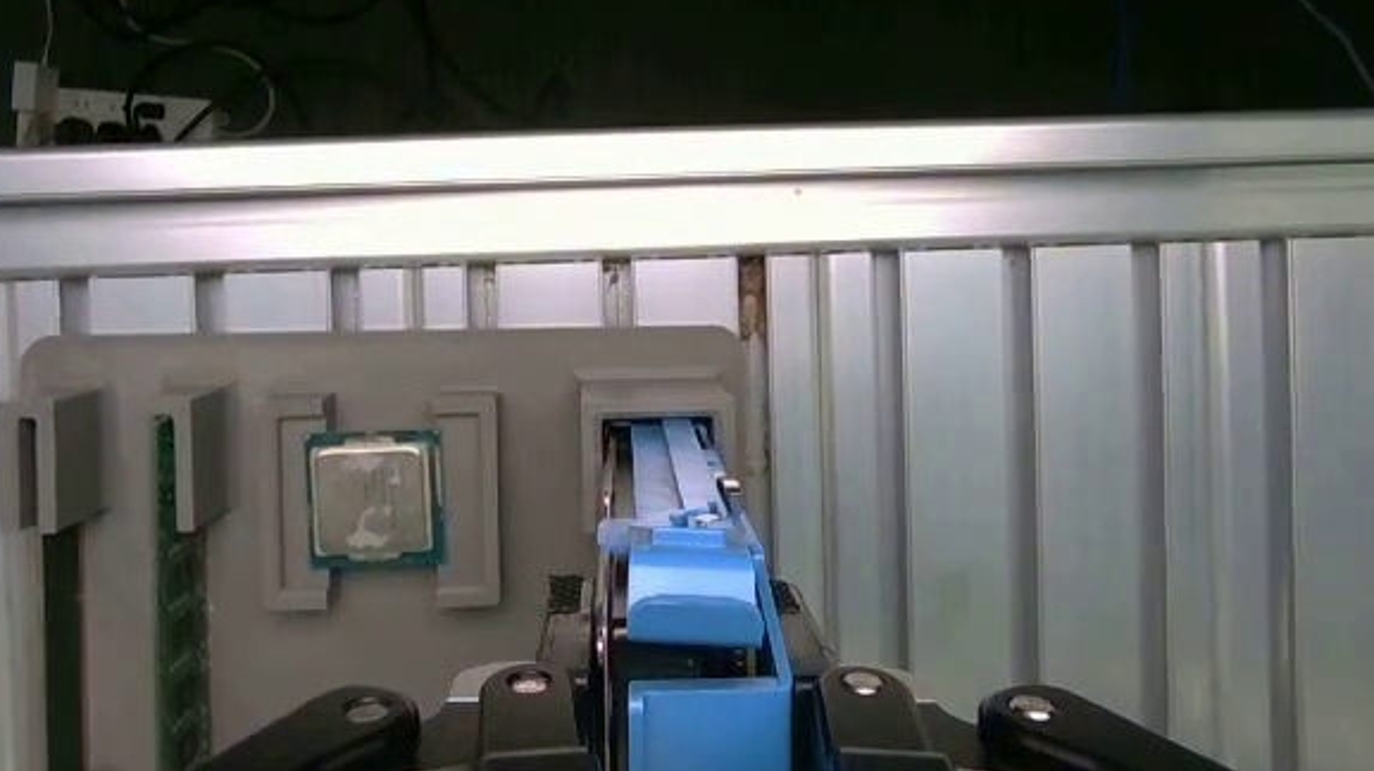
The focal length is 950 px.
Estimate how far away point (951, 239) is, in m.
0.281
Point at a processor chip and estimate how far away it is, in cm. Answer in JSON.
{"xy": [375, 505], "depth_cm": 25.6}
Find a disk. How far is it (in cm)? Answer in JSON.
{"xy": [677, 491], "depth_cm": 17.5}
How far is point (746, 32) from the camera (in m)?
1.103
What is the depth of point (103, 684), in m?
0.265
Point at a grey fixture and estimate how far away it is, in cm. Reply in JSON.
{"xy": [253, 386], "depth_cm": 26.5}
